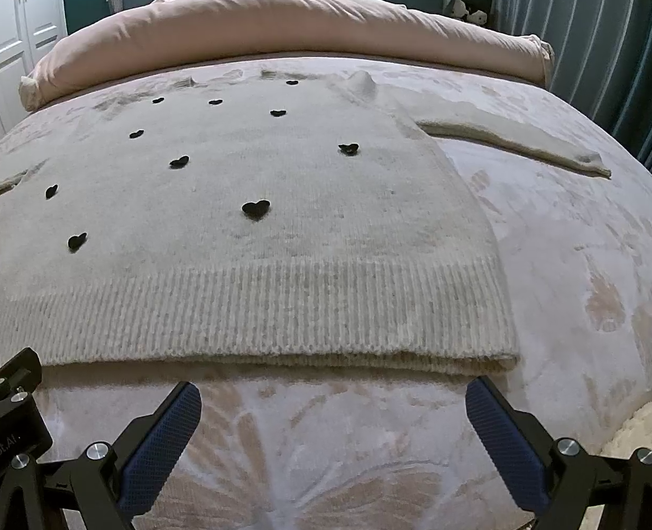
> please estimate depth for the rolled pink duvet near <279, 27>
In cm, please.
About 62.6 cm from the camera.
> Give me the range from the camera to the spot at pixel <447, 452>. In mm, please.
Depth: 106 mm.
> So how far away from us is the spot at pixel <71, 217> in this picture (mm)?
That's 193 mm.
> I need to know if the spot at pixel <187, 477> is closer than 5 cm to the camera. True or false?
False
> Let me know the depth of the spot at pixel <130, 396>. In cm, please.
Close to 11.5 cm.
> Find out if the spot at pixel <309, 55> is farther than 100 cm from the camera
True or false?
False
